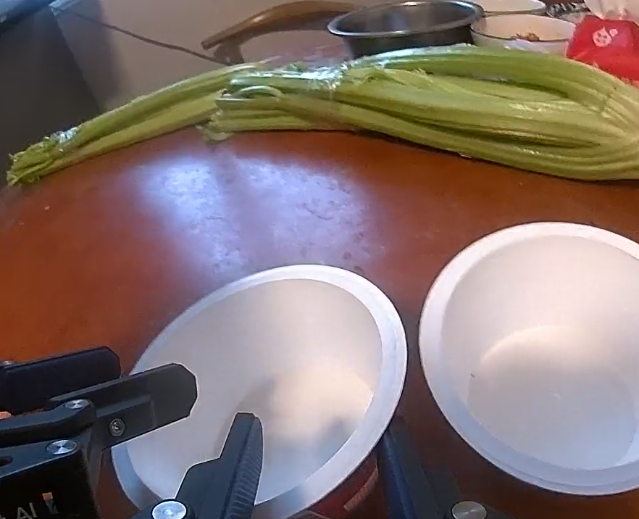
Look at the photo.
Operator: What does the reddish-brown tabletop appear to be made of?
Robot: Polished wood
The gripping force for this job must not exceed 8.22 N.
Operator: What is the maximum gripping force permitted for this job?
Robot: 8.22 N
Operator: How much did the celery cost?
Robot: The price of the celery cannot be determined from the photo.
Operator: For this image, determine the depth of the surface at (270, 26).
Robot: 115.3 centimeters
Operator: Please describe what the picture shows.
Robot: The picture shows black gripper parts near two empty white bowls on a reddish-brown table, with a long bunch of celery and several other containers behind them.
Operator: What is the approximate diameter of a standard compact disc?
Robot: About 12 centimetres
